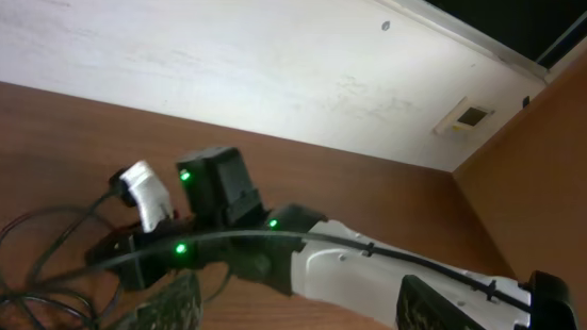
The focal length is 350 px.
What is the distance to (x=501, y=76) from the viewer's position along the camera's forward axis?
2.766 feet

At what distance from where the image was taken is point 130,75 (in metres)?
0.629

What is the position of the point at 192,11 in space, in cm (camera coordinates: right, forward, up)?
(-16.3, 56.7, 24.9)

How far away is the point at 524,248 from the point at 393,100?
0.554m

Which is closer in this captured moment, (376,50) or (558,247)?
(376,50)

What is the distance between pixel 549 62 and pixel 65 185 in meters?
1.143

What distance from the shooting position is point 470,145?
3.428ft

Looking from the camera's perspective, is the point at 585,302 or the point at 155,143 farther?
the point at 585,302

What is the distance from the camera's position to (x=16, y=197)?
1.577 ft

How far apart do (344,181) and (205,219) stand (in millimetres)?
530

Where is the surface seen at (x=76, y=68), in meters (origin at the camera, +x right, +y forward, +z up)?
(-0.368, 0.597, 0.163)

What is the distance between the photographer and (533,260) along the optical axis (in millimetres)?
889

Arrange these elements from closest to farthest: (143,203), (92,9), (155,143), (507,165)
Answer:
(143,203) < (92,9) < (155,143) < (507,165)

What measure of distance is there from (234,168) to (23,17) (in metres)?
0.438

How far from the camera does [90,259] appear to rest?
414mm

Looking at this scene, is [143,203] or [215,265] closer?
[143,203]

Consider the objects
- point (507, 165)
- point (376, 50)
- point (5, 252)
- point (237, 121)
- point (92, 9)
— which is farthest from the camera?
point (507, 165)

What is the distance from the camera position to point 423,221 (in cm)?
88.3

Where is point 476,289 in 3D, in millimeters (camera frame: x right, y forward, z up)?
(139, 255, -94)

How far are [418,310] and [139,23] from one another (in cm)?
61.6

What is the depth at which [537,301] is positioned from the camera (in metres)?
0.239

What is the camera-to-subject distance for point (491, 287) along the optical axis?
251 mm

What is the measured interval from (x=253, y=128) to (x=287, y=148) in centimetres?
9.3
